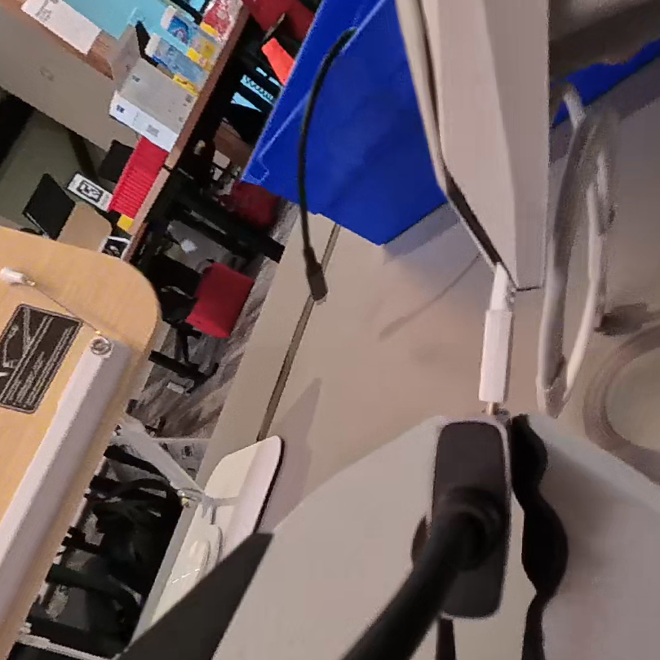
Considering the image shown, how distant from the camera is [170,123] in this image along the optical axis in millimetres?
2901

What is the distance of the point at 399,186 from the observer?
1.477 ft

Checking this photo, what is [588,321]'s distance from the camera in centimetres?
23.0

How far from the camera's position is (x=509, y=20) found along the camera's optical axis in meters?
0.106

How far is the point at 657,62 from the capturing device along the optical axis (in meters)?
0.303

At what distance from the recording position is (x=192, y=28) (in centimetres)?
310.4

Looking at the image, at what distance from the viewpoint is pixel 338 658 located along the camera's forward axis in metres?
0.070

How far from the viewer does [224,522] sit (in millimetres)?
528

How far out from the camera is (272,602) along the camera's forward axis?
8.2 centimetres

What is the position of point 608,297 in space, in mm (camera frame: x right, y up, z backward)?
(108, 13, -246)
